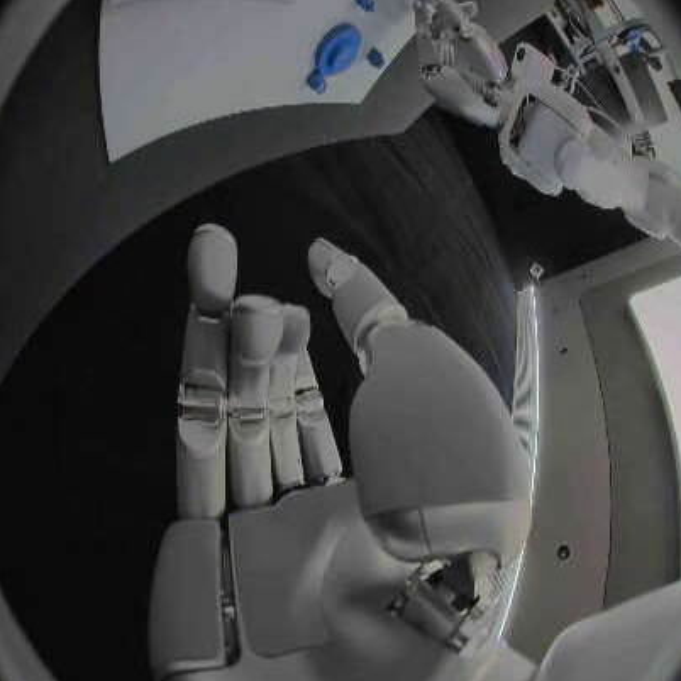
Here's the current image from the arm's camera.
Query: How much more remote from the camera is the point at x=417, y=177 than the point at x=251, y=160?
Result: 1.08 meters.
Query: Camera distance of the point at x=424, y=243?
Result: 1.21 meters.
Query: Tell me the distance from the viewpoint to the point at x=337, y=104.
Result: 0.30 meters.
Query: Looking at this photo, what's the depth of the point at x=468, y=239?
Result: 1.64 meters.
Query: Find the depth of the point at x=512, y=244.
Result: 2.32 meters.
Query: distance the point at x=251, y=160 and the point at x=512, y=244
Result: 3.17 meters.
